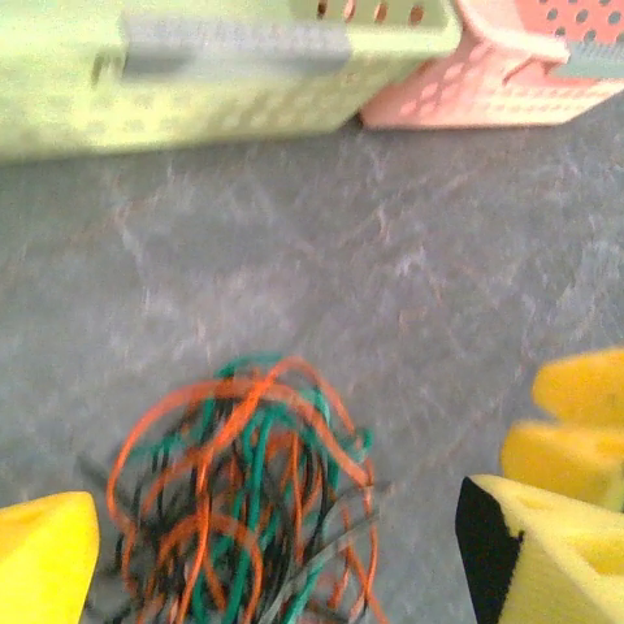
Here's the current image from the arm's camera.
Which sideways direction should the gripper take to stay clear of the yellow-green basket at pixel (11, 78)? Right
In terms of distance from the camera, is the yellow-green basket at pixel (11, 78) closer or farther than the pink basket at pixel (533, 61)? Closer
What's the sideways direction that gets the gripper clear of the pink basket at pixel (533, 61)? Left
